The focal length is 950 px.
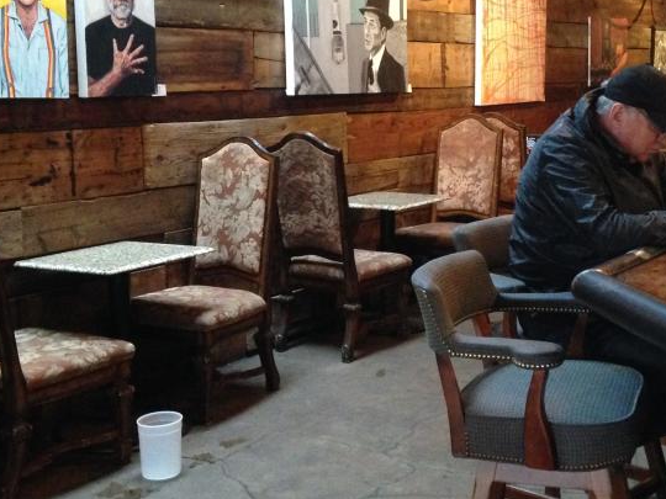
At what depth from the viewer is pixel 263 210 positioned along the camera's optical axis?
4.24 metres

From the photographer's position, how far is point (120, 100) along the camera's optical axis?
4.12 metres

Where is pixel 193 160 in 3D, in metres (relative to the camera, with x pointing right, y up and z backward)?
(-0.65, 0.42, -4.47)

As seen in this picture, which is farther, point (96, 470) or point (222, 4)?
point (222, 4)

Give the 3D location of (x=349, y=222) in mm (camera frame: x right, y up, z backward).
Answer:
(83, 134, -4630)

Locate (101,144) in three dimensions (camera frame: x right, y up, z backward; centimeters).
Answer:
(-97, 44, -405)

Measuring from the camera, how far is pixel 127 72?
4.08 meters

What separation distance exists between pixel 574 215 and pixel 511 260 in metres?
0.25

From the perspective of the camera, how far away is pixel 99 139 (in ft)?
13.3

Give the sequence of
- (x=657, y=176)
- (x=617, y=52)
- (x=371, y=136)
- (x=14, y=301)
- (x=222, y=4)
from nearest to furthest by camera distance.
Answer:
(x=657, y=176)
(x=14, y=301)
(x=222, y=4)
(x=371, y=136)
(x=617, y=52)

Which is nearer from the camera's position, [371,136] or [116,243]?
[116,243]

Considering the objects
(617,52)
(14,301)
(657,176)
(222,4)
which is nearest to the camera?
(657,176)

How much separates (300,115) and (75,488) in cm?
235

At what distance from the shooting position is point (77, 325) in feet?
13.3

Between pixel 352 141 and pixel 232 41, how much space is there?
1.08m

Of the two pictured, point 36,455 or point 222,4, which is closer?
point 36,455

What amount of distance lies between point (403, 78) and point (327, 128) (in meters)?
0.72

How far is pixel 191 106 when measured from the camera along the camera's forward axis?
4.44m

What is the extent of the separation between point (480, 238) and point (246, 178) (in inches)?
65.4

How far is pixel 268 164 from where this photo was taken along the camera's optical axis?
4.25 meters

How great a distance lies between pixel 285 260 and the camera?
16.2 ft

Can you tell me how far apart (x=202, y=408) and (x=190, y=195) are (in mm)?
1063

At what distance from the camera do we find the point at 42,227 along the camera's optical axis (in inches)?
151
